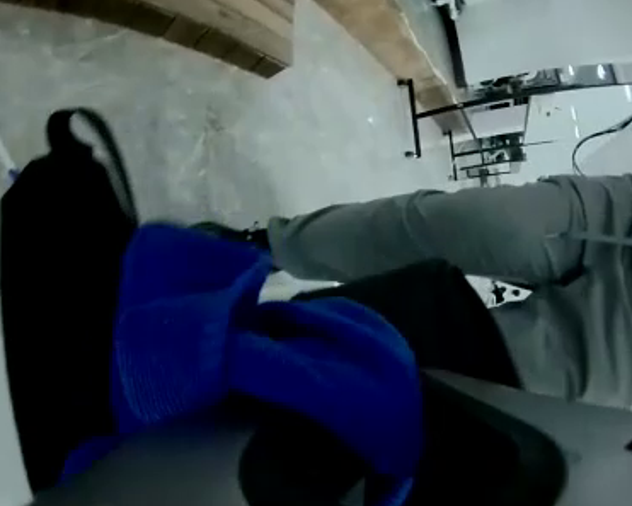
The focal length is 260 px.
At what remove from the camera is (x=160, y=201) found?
54.0 centimetres

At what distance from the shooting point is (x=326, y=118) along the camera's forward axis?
0.938 meters

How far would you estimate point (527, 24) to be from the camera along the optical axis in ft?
3.907

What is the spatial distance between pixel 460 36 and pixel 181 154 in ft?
8.277

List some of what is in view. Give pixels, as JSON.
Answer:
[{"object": "bunched blue cloth", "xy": [213, 345]}, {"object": "black backpack", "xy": [48, 300]}]

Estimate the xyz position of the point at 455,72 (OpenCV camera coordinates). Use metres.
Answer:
(1.147, -1.641, 1.752)

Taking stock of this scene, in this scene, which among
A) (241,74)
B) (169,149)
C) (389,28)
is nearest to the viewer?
(169,149)

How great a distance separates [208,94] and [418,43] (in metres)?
1.173

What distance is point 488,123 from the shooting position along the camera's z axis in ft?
6.849

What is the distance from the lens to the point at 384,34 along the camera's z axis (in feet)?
3.436

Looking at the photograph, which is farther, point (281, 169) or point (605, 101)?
point (605, 101)

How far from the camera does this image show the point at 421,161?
5.464 ft

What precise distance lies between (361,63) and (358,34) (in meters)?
0.154

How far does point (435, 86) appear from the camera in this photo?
1.445 m

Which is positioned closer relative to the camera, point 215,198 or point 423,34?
point 215,198

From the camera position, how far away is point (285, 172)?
78.8cm

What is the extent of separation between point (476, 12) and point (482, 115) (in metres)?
1.030

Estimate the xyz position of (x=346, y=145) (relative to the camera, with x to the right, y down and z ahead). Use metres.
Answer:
(0.113, -0.448, 1.022)
